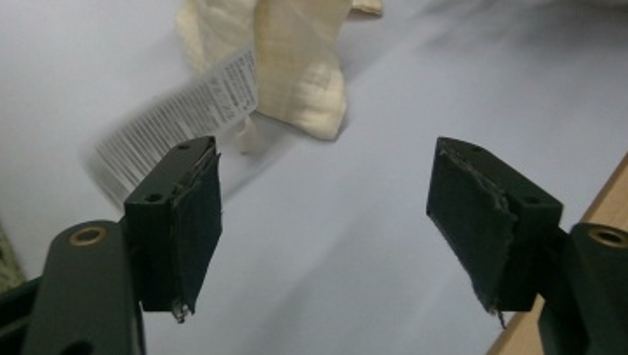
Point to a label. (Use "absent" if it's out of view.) (180, 117)
